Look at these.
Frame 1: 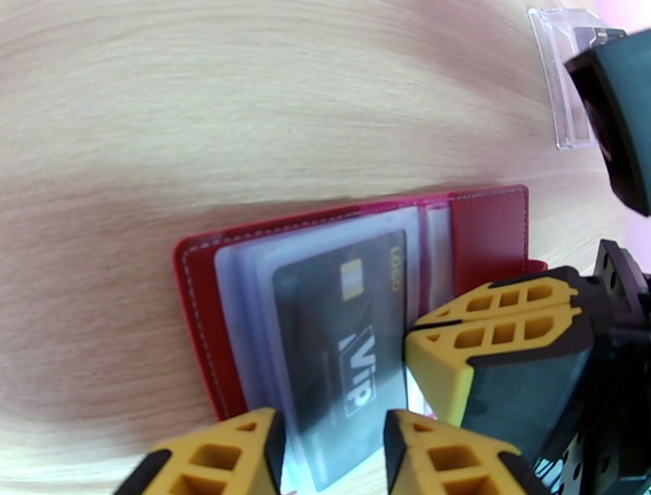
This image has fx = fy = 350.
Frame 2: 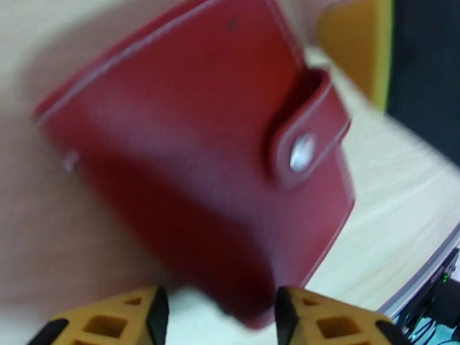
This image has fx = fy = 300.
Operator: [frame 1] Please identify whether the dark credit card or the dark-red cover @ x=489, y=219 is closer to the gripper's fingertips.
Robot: The dark credit card
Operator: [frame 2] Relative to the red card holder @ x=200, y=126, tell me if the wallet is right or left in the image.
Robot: Right
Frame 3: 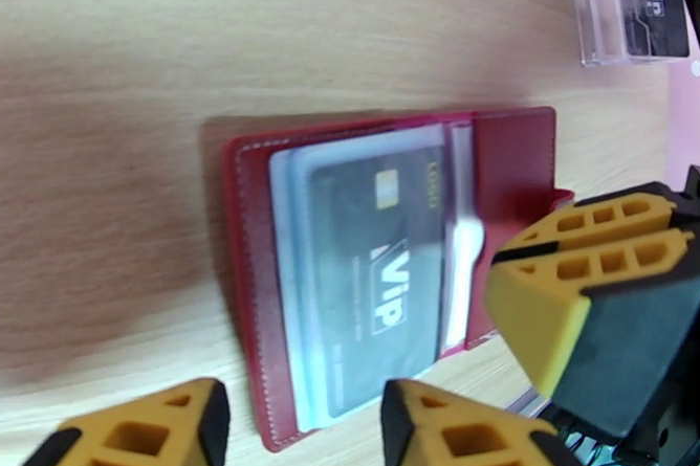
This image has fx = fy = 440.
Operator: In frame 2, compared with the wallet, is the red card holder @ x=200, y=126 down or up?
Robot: Down
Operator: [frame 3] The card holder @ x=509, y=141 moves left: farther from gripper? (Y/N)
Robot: N
